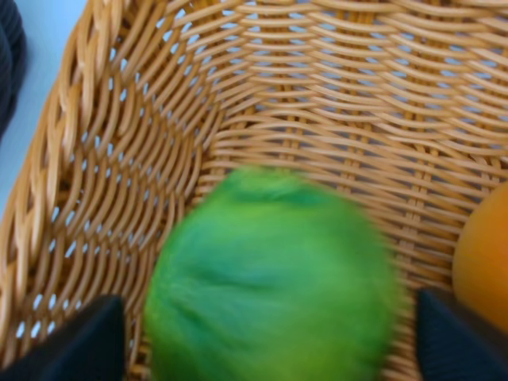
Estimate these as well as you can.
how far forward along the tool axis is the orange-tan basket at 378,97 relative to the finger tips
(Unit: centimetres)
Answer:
8.5cm.
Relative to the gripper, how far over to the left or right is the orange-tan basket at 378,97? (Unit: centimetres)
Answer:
Right: 4.3cm.
